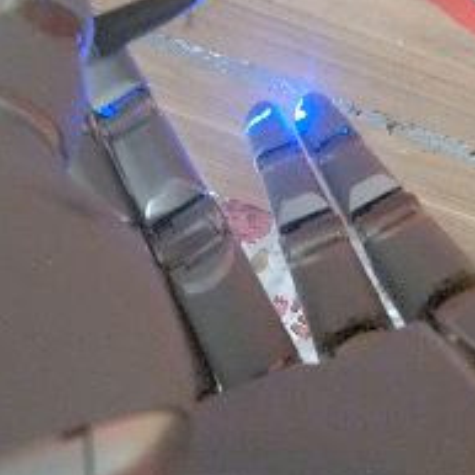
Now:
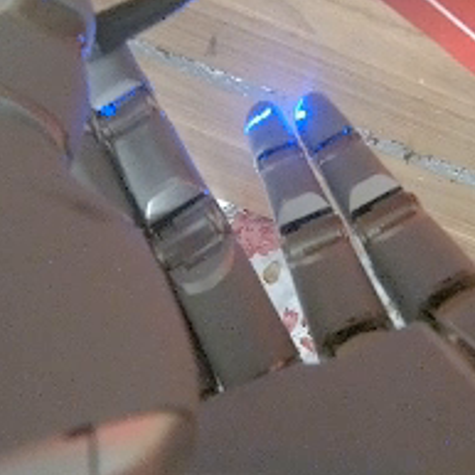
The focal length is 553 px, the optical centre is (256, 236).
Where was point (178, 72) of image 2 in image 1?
[156, 51]
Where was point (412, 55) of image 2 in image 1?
[390, 15]
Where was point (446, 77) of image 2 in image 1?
[425, 37]
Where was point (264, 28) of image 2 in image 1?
out of view
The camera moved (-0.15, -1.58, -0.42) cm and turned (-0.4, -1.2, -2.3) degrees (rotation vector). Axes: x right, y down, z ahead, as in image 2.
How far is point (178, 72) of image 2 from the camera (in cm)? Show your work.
In image 1: (156, 51)
Lens distortion: small, but non-square pixels can throw off triangulation
Estimated depth ≈ 36.1 cm
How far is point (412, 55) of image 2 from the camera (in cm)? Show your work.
In image 1: (390, 15)
Lens distortion: small, but non-square pixels can throw off triangulation
Estimated depth ≈ 26.3 cm
